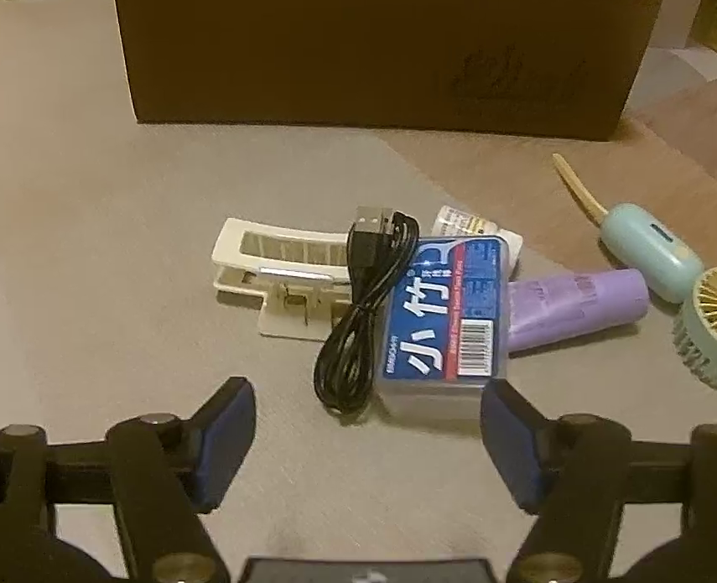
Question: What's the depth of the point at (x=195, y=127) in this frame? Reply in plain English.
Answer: 39.9cm.

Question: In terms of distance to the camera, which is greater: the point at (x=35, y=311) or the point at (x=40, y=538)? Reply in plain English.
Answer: Probably the point at (x=35, y=311).

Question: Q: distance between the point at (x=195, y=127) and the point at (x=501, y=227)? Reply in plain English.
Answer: They're about 21.0cm apart.

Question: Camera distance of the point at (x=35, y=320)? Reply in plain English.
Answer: About 29.7cm from the camera.

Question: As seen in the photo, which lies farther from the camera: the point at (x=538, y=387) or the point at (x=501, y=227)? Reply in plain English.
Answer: The point at (x=501, y=227) is deeper.

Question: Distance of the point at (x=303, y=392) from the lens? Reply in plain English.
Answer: The point at (x=303, y=392) sits about 28.5cm away.

